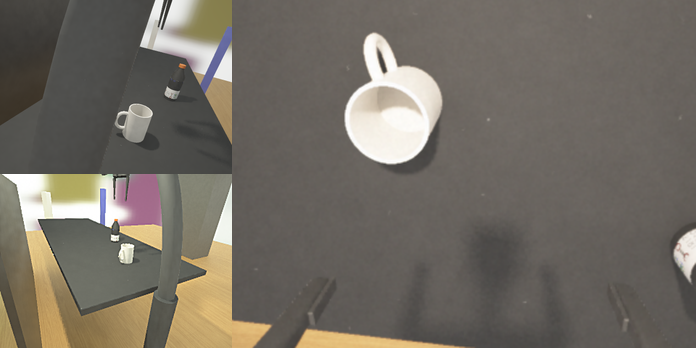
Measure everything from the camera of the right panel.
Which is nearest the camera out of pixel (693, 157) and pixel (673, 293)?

Pixel (693, 157)

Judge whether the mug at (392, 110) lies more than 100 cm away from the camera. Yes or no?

No

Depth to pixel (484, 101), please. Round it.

44 cm

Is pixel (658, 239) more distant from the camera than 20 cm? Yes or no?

Yes

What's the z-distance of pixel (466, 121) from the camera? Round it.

45 cm

